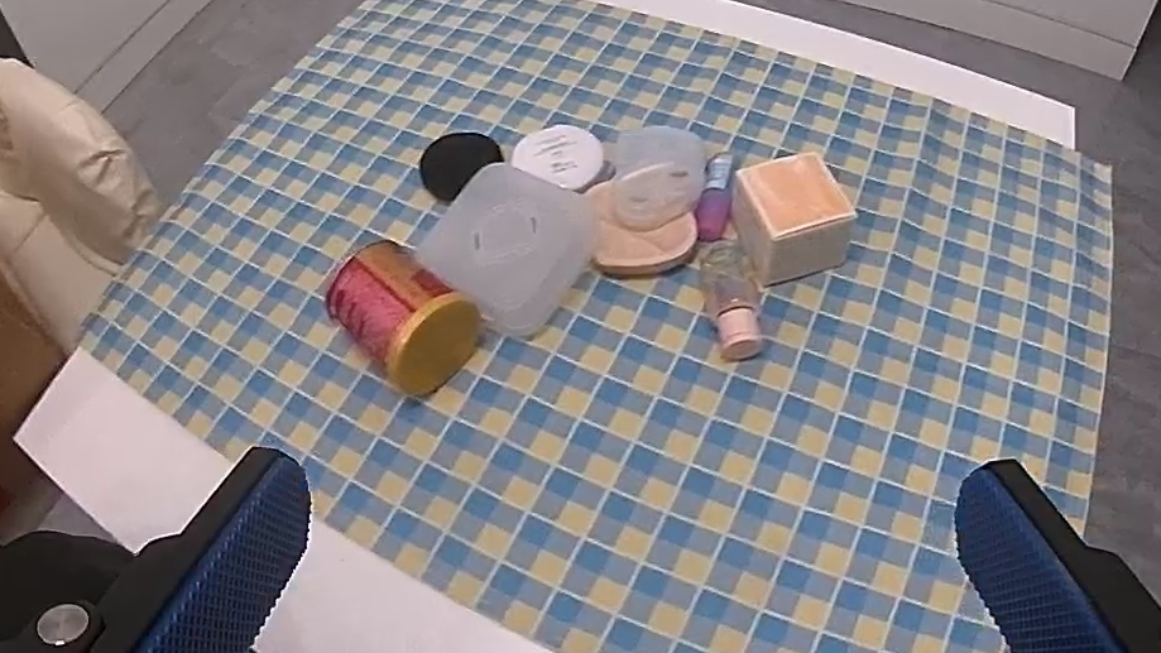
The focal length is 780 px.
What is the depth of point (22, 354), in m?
0.36
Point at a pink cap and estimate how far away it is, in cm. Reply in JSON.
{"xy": [738, 332], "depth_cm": 38.3}
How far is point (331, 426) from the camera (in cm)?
37.6
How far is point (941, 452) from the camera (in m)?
0.36
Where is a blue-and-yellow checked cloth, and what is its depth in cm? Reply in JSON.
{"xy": [732, 537], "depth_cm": 33.7}
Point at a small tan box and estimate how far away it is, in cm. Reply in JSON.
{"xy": [795, 219], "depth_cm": 39.6}
